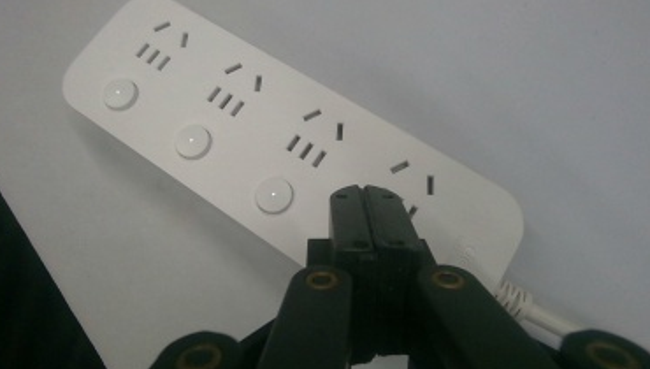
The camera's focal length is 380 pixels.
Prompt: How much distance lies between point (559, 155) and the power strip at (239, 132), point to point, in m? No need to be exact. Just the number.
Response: 0.15

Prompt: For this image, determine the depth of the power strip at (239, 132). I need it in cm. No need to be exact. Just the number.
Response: 16

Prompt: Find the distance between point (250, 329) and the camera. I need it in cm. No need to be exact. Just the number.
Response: 17

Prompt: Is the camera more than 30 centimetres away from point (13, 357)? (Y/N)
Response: N

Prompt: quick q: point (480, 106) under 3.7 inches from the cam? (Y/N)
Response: N

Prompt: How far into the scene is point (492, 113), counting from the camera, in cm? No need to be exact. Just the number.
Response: 19

